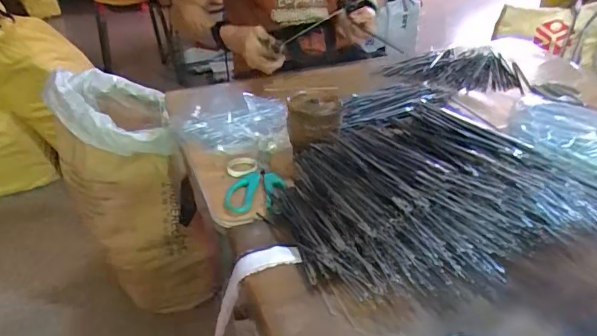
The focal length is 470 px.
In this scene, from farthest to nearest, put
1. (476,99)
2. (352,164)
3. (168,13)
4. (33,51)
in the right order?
(168,13) → (33,51) → (476,99) → (352,164)

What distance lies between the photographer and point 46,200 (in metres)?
1.594

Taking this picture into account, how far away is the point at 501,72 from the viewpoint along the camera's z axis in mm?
1082

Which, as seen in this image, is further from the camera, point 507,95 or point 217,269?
point 217,269

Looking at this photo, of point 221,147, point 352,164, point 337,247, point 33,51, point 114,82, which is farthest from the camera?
point 33,51

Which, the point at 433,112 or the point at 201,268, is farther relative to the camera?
the point at 201,268

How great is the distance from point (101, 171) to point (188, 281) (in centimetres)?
37.4

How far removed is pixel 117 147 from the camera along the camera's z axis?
1021 millimetres

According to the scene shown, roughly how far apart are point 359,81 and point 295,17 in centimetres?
23.5

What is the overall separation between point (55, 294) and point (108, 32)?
1.787m

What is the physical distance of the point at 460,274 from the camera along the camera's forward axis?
0.559m

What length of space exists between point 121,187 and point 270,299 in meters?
0.652

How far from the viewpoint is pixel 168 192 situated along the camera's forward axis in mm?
1100

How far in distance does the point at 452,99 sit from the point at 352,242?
52.3cm

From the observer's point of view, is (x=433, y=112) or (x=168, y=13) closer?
(x=433, y=112)

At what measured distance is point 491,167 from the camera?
0.551m

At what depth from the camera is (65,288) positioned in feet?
4.315

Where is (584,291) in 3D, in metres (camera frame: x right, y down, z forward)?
(0.349, 0.151, 0.559)

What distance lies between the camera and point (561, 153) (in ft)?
2.424

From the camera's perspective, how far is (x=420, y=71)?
110.0 centimetres

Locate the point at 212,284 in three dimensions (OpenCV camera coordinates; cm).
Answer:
(-22.7, 30.9, 123.9)

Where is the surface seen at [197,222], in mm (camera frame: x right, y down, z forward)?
(-246, 133, 1151)

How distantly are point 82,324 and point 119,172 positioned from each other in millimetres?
480
